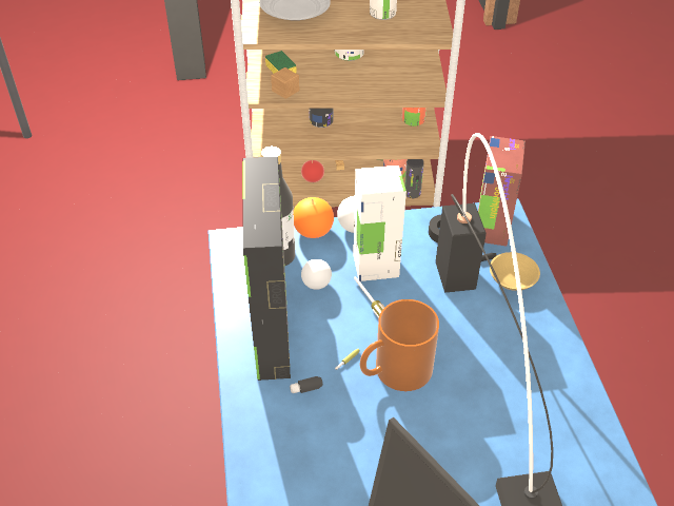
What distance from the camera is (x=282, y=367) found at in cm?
127.2

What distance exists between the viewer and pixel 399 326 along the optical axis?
130.0 cm

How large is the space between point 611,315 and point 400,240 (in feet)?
3.800

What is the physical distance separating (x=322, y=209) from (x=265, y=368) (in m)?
0.330

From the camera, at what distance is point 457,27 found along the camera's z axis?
215.8 centimetres

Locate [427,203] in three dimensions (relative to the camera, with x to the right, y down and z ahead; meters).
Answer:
(0.283, -0.154, 2.615)

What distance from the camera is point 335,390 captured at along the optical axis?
1279 millimetres

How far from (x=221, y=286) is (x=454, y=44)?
1.101 m

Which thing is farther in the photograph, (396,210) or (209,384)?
(209,384)

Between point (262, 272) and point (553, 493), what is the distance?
497 millimetres

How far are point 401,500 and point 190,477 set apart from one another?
1.034 meters

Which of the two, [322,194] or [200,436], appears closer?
[200,436]

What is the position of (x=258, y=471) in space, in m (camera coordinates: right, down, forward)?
(-0.110, 0.308, 1.184)

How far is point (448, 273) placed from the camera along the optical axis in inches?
54.36

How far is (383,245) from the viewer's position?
1379 mm

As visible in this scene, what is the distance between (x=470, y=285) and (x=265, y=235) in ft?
1.481

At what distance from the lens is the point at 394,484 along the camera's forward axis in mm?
1048

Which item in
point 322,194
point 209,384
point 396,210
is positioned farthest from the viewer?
point 322,194

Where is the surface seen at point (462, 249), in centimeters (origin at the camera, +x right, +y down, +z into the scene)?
(20.3, -0.6, 134.3)

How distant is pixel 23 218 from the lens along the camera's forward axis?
2.571 m

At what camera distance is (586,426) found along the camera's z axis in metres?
1.233

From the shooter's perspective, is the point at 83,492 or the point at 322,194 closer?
the point at 83,492

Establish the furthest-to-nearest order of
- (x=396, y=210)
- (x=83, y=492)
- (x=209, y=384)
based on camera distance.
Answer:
(x=209, y=384) → (x=83, y=492) → (x=396, y=210)
